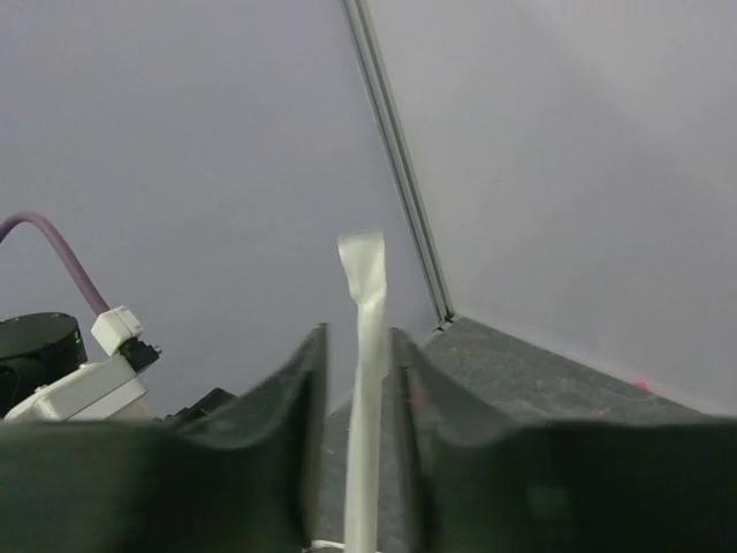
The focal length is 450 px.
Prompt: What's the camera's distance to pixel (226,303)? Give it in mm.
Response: Around 726 millimeters

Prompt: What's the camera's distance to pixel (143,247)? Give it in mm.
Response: Around 641 millimeters

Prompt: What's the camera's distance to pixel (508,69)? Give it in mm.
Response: Around 575 millimeters

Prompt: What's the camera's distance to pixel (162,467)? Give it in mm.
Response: Around 36 millimeters

